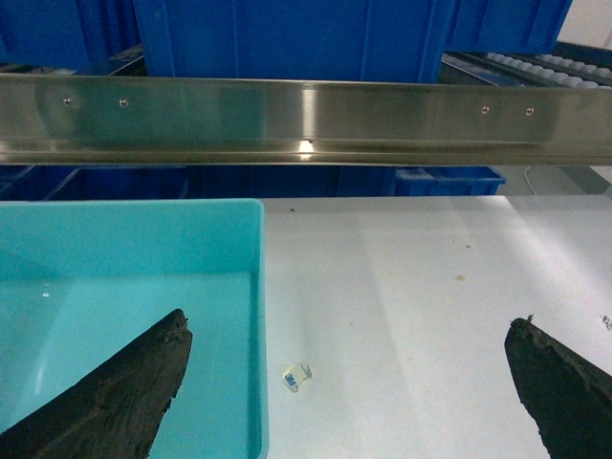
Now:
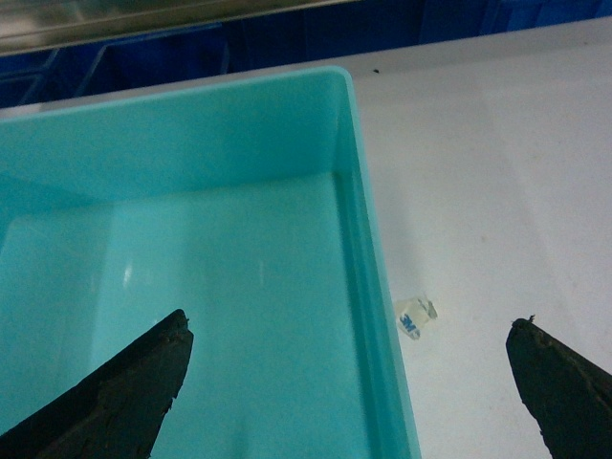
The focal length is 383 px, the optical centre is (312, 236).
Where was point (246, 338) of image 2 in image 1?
hidden
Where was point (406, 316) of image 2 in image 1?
[290, 374]
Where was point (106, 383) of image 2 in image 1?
on the gripper
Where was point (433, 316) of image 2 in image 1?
[309, 375]
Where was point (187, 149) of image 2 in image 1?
[145, 242]
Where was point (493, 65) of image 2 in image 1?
[371, 215]
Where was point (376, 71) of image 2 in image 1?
[292, 210]
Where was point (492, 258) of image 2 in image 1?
[356, 338]
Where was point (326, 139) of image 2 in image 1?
[246, 246]
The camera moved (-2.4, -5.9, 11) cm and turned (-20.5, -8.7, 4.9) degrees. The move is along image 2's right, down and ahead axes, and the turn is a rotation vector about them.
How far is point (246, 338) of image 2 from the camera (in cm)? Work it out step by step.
Same point in image 1: hidden, so can't triangulate
Estimated depth: about 26.8 cm
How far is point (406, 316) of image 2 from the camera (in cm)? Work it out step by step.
Same point in image 1: (290, 374)
Lens distortion: small
Without the rotation = (290, 374) rotated by (20.5, 8.7, -4.9) degrees = (354, 230)
Disparity in y = 230 - 316 = -86 px
Pixels from centre = 230 - 236 = -6 px
Depth = (focal length * move down - pixels from centre * move ahead) / disparity = (383 * (-5.9) - (-6) * 11) / (-86) = (-2259.7 - (-66)) / (-86) = -2193.7 / (-86) = 25.5 cm
